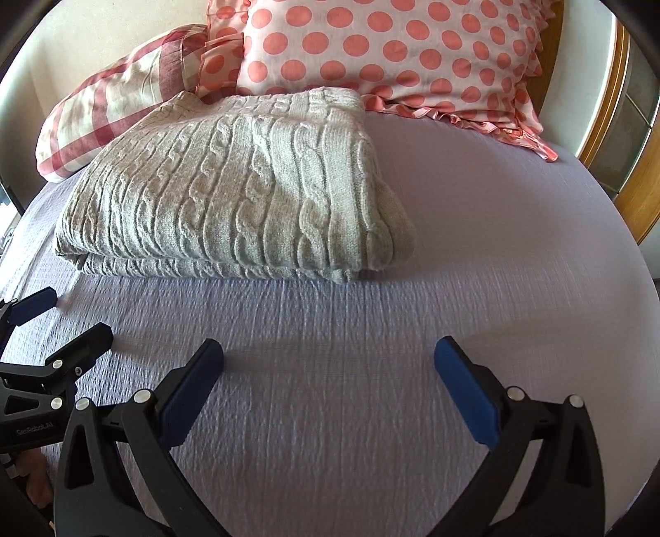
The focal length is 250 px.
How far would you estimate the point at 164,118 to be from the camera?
0.189 meters

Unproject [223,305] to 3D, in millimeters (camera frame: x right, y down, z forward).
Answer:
(-54, 19, 121)

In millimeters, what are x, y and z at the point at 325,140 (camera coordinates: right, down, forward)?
(-2, -57, 104)

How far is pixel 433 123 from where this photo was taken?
0.258 meters

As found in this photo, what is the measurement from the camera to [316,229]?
96 millimetres

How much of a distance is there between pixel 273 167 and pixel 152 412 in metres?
0.112

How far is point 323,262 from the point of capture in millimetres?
99

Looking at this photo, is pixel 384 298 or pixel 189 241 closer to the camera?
pixel 189 241

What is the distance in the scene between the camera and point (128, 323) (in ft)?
0.371

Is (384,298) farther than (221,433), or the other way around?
(384,298)

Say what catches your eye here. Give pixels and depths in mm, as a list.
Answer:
- bedspread (474,231): 151 mm

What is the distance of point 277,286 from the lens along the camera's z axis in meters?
0.128

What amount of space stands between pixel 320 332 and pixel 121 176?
0.478 ft

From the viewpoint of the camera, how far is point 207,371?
9.0 cm

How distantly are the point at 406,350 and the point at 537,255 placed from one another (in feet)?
0.433

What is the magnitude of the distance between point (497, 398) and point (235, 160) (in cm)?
14.9

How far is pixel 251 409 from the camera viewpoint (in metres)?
0.093

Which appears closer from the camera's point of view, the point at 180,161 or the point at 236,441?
the point at 236,441
